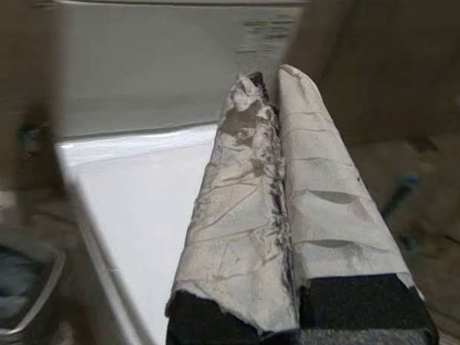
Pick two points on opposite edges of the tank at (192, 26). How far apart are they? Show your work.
Actual size ≈ 41.3 cm
Endpoints: (54, 36), (299, 20)
Size in the image = √((299 − 54)² + (36 − 20)²) = 246 px
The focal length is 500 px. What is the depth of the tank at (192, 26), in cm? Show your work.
Depth = focal length × actual size / size in the image = 500 × 41.3 / 246 = 83.9 cm
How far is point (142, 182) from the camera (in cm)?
82.4
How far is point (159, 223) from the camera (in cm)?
78.2
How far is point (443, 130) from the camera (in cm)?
99.4
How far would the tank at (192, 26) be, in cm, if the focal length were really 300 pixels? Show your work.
Depth = focal length × actual size / size in the image = 300 × 41.3 / 246 = 50.4 cm
